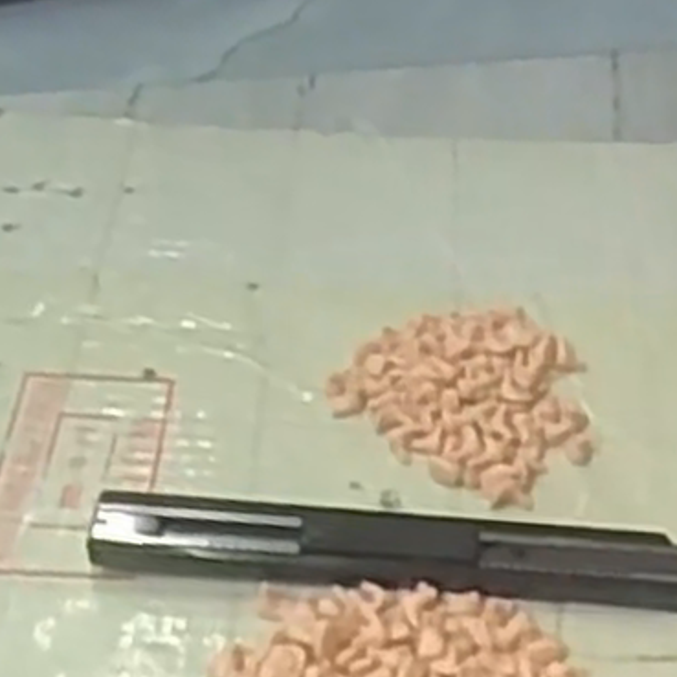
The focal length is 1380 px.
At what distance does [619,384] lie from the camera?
1.057 ft

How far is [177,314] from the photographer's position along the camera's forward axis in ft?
1.107

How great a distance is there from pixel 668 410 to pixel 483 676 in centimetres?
8.5

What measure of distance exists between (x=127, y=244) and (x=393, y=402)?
0.283 ft

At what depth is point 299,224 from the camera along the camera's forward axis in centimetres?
35.5

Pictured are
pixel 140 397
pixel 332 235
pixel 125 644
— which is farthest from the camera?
pixel 332 235

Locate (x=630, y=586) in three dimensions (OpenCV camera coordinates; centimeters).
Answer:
(5.9, 4.9, 27.9)

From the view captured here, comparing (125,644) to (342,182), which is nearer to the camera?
(125,644)

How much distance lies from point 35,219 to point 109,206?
0.75 inches

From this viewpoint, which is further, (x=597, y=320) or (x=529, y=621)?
(x=597, y=320)

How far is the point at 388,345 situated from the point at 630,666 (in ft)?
0.303

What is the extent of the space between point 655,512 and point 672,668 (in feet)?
0.124

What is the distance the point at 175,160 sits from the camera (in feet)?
1.232

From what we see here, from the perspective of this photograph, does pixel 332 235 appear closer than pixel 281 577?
No

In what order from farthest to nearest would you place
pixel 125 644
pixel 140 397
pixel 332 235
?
pixel 332 235 > pixel 140 397 > pixel 125 644

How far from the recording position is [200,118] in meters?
0.390

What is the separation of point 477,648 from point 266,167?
153 mm

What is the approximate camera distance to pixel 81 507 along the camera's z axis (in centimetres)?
29.9

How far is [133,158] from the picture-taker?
0.376 meters

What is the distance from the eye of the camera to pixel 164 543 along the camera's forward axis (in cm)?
28.3

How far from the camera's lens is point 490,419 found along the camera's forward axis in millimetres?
308

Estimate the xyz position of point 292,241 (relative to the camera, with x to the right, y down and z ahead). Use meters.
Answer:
(-0.012, -0.025, 0.351)

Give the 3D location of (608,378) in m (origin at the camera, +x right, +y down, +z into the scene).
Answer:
(0.063, 0.009, 0.323)
